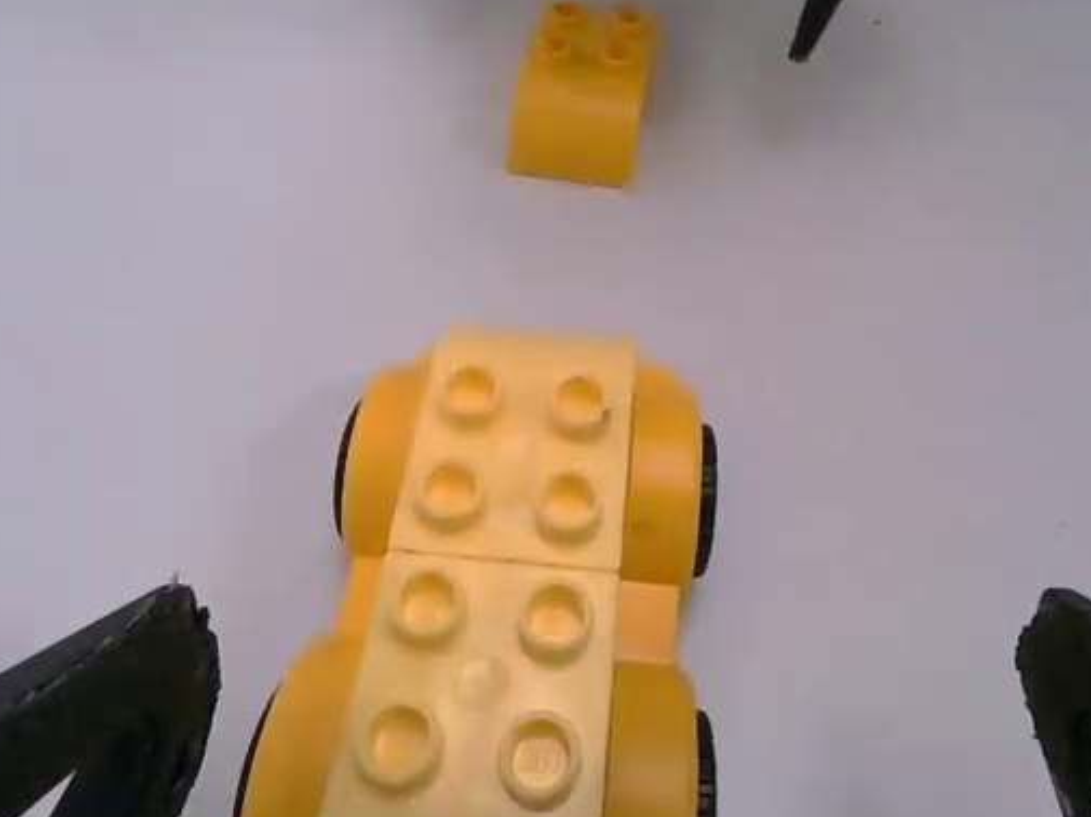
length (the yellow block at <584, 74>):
4 centimeters
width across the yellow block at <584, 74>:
3 centimeters
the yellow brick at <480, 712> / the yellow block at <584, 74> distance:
15 centimeters
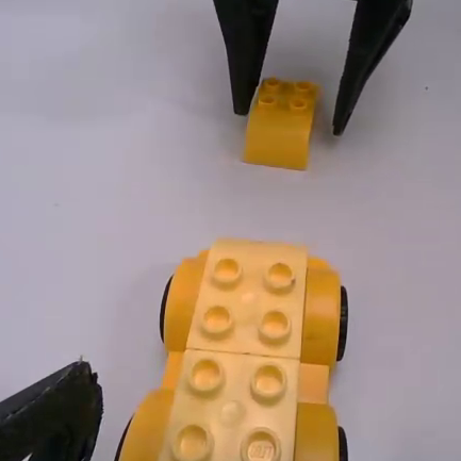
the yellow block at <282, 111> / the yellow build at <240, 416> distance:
15 centimeters
